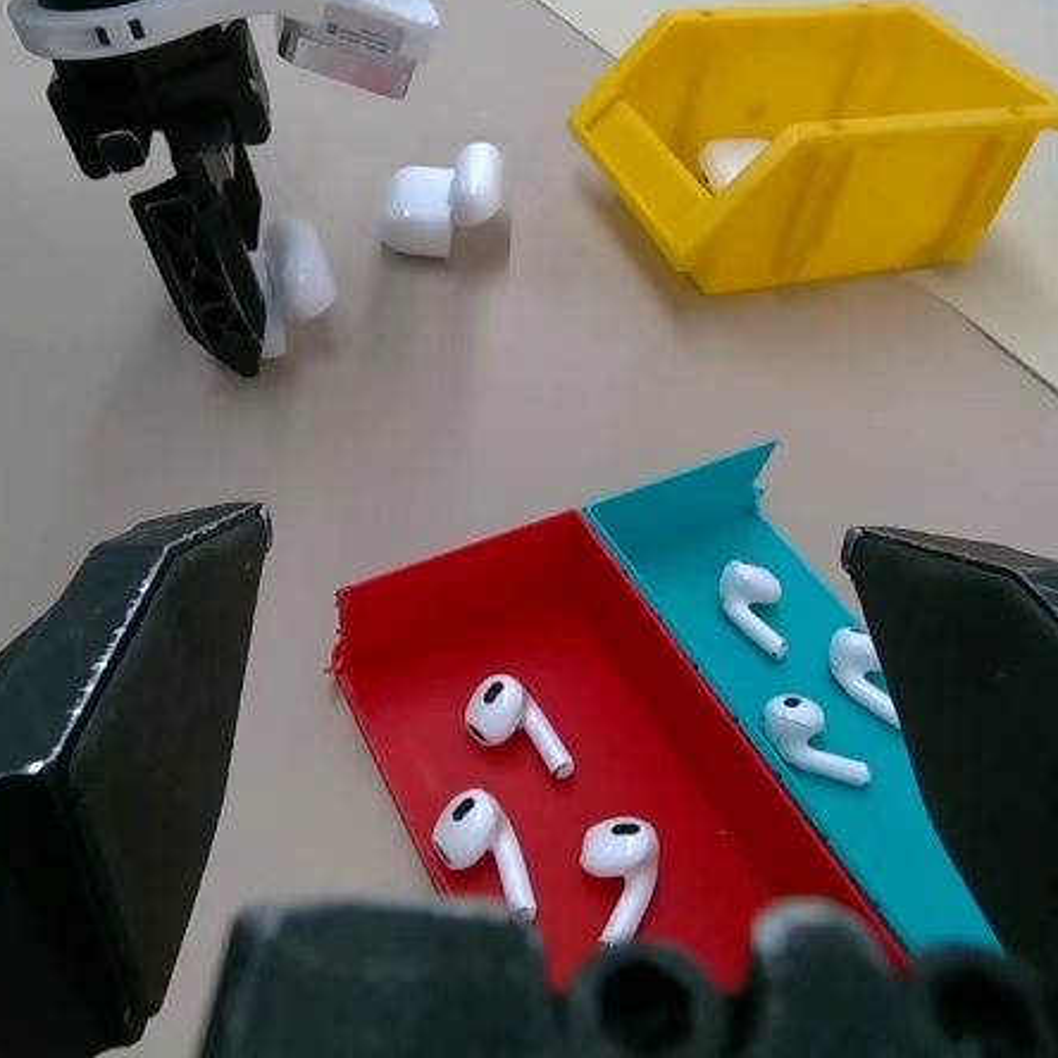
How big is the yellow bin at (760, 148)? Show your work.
Actual size ≈ 17.5 cm
Opposite edges: (591, 157), (1036, 136)
Size in the image = √((1036 − 591)² + (157 − 136)²) = 445 px
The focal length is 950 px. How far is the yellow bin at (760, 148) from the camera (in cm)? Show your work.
Depth = focal length × actual size / size in the image = 950 × 17.5 / 445 = 37.4 cm
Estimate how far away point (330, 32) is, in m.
0.284
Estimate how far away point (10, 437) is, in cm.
30.7
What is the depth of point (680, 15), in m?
0.402
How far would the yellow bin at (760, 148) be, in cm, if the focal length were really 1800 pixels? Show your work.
Depth = focal length × actual size / size in the image = 1800 × 17.5 / 445 = 70.8 cm
